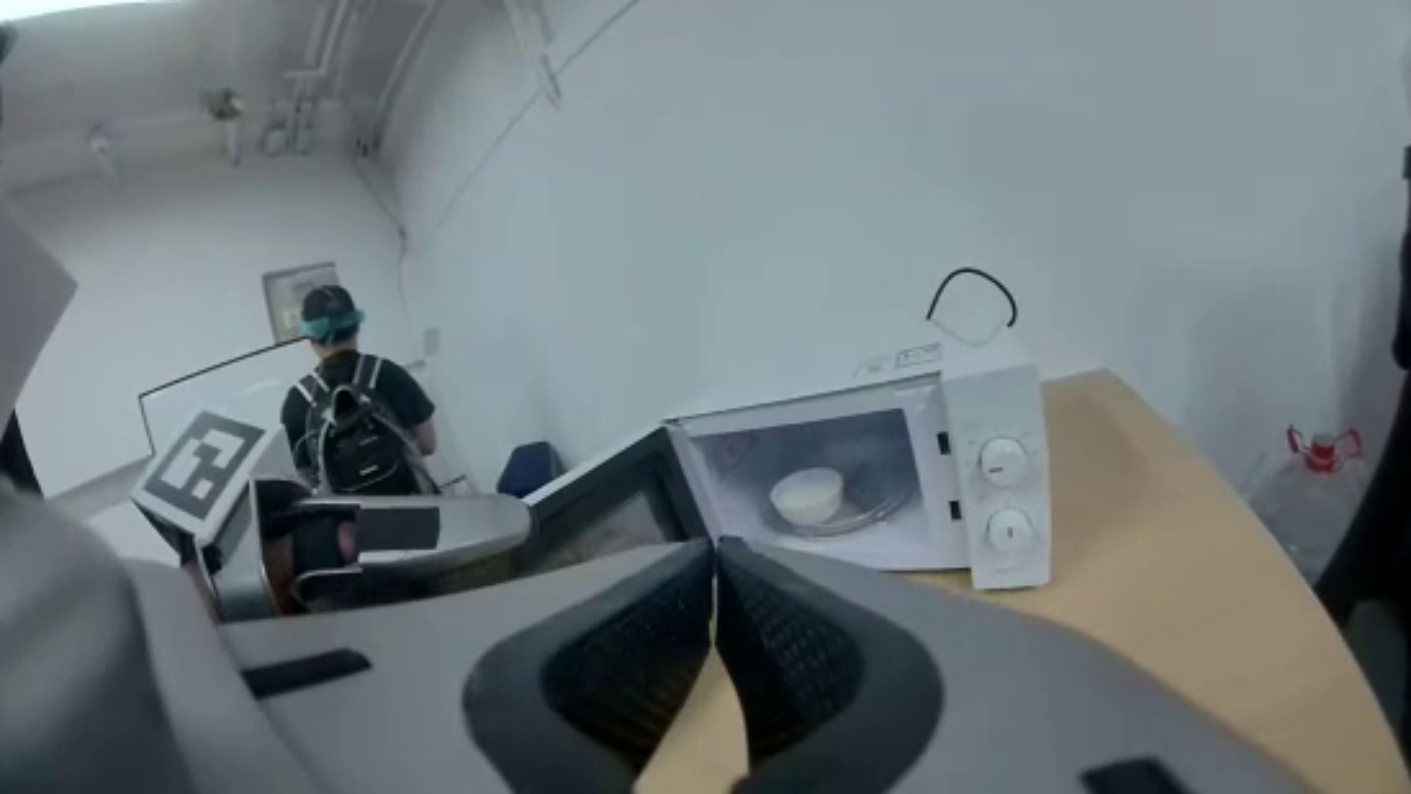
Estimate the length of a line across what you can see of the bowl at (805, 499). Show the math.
Physical span ≈ 8.6 cm
Edge pixels: (772, 501), (841, 494)
Span in pixels = √((841 − 772)² + (501 − 494)²) = 69 px
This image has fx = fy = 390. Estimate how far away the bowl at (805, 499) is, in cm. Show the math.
Depth = focal length × physical span / span in pixels = 390 × 8.6 / 69 = 48.6 cm
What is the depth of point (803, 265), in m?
0.903
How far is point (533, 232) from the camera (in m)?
1.341
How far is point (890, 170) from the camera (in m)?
0.759
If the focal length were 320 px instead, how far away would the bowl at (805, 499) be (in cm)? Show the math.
Depth = focal length × physical span / span in pixels = 320 × 8.6 / 69 = 39.9 cm
